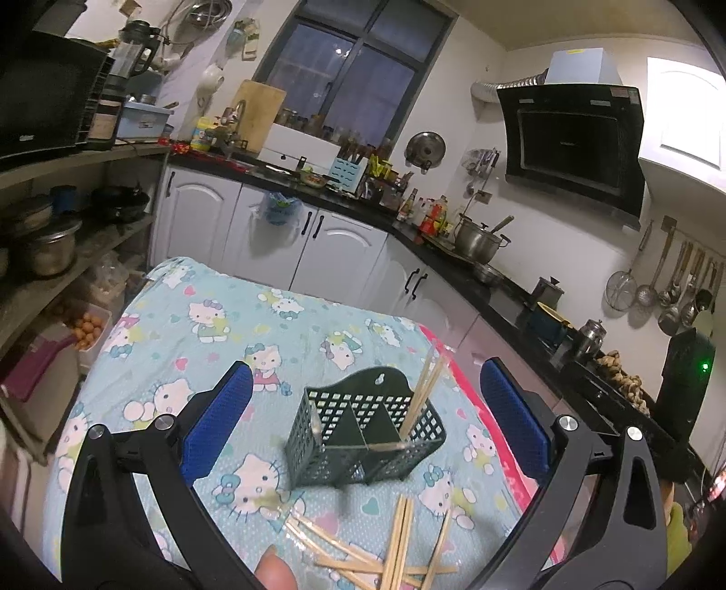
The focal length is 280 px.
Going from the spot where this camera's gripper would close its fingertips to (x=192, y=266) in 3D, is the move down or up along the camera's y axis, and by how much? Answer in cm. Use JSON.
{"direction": "up", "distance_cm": 8.9}

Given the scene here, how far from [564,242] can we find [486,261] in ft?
1.399

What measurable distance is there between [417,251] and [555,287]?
0.636 metres

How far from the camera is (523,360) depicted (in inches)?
24.95

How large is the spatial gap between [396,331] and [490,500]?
514 millimetres

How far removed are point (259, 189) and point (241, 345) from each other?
100.2 cm

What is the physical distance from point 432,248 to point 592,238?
31.28 inches

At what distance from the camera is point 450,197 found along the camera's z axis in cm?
196.8

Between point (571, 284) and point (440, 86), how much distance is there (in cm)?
169.4

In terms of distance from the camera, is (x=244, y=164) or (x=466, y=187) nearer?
(x=244, y=164)

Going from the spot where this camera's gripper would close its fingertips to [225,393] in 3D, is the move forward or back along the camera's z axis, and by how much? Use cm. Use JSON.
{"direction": "back", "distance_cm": 4.5}

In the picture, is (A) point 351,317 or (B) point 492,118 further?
(B) point 492,118

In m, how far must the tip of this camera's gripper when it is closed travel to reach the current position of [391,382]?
0.218

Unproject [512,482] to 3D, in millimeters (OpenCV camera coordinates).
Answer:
(288, 372, 384)

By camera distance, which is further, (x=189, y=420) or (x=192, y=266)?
(x=192, y=266)

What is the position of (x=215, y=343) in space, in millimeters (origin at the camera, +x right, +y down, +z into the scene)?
(-258, 95, 437)

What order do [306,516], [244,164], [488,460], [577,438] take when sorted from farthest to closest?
[244,164], [488,460], [306,516], [577,438]

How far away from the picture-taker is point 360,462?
0.912 feet

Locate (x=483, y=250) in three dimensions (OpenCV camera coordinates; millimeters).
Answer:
(574, -185, 1235)

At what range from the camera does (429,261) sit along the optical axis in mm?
1132

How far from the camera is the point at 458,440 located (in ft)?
1.494

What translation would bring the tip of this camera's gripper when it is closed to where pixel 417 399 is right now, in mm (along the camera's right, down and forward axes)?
(73, 112, 218)

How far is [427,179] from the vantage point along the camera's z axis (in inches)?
77.34

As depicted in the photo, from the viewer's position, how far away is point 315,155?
1711mm

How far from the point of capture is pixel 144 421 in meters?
0.242

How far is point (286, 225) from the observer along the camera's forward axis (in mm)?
1350

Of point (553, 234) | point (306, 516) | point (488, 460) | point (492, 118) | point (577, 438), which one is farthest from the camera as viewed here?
point (492, 118)
